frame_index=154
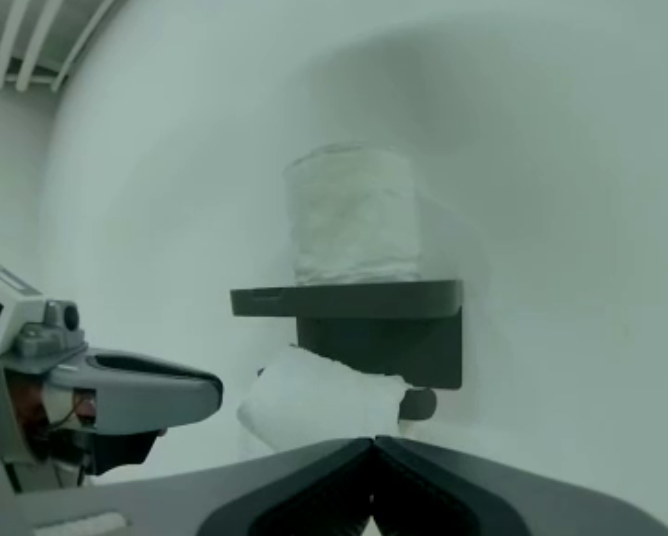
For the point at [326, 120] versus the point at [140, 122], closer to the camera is the point at [326, 120].
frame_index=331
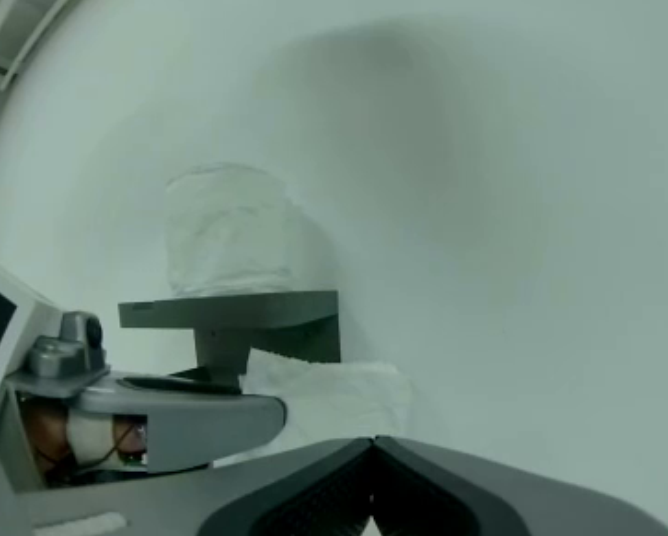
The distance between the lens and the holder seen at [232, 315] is 16.1 cm.
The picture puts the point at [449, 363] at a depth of 20.4 cm.
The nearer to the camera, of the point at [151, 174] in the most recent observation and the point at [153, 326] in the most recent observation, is the point at [153, 326] in the most recent observation.
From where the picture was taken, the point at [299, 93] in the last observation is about 27.3 cm away.
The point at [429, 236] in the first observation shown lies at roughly 22.9 cm from the camera.
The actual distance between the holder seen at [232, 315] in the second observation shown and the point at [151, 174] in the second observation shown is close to 29.3 cm.
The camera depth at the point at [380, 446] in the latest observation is 8.8 cm.
